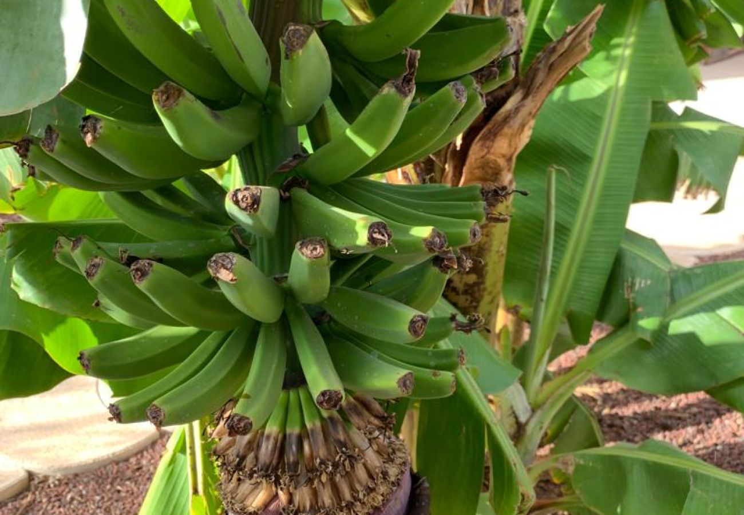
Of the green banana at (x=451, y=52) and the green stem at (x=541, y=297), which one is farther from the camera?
green stem
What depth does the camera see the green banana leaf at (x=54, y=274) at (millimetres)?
1211
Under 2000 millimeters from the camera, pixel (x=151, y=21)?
yes
